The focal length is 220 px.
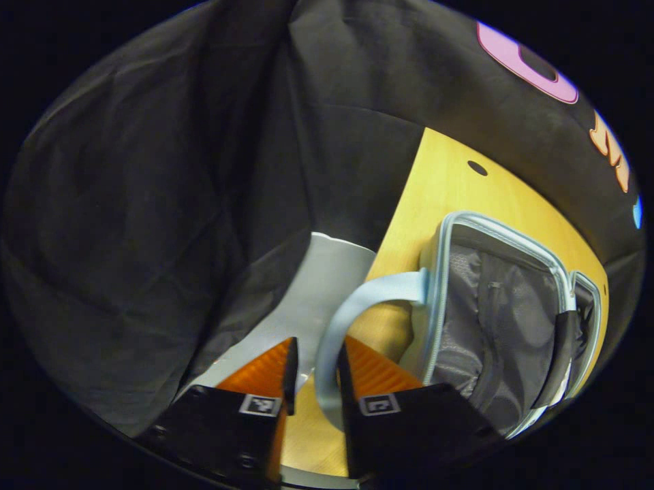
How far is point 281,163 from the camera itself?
0.56m

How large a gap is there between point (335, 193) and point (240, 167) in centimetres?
41.0

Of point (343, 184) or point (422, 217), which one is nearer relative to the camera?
point (422, 217)

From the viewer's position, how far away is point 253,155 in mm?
449

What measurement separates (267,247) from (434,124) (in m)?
0.68

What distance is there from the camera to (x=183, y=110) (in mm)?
203

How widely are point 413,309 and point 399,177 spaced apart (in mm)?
575

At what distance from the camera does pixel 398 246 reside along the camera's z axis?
0.23 meters

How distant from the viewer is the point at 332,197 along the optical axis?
79.1 cm

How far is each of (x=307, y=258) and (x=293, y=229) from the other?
0.23 metres

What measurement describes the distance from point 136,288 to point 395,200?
2.536ft

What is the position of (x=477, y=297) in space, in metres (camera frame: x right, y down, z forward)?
(0.146, 0.057, 0.170)

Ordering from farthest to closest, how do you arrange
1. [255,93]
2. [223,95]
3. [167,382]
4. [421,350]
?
[167,382], [255,93], [223,95], [421,350]

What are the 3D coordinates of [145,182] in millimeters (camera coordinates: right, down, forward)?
(-256, -103, 218)

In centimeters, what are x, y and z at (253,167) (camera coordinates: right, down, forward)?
(-17.6, -21.6, 47.8)

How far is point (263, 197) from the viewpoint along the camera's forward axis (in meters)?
0.58

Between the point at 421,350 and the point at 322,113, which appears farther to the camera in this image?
the point at 322,113

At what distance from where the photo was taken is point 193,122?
23.5 cm

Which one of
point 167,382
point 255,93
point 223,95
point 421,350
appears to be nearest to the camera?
point 421,350

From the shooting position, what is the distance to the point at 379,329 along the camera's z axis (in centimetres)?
16.8

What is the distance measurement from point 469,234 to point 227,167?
1.408ft

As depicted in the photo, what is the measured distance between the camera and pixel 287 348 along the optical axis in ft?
0.38

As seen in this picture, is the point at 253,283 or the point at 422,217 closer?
the point at 422,217
